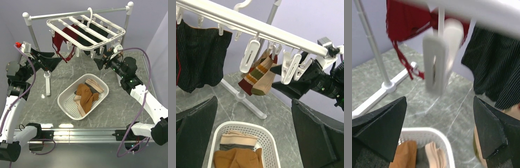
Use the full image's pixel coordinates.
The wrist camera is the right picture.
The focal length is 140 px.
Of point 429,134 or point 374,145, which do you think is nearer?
point 374,145

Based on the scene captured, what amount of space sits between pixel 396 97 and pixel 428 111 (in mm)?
158

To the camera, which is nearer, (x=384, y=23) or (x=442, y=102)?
(x=442, y=102)

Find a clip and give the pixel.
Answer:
(438, 63)

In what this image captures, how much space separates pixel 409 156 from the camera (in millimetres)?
364

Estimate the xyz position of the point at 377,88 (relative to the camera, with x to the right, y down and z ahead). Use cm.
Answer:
(-26.1, 2.1, 63.3)

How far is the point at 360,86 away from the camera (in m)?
0.647

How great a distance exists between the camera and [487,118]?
96 millimetres

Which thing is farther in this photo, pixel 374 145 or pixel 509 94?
pixel 509 94

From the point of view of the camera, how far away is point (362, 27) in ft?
2.313

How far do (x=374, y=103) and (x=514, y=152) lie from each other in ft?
1.908

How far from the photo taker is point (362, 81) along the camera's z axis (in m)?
0.669

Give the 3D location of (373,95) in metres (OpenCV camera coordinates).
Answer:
(-0.257, 0.048, 0.580)

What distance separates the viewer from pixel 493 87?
0.425 m

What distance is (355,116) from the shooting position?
0.519 m

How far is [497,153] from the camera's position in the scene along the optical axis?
0.079 meters

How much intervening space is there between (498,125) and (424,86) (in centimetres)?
56.9

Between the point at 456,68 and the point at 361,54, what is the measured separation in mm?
518
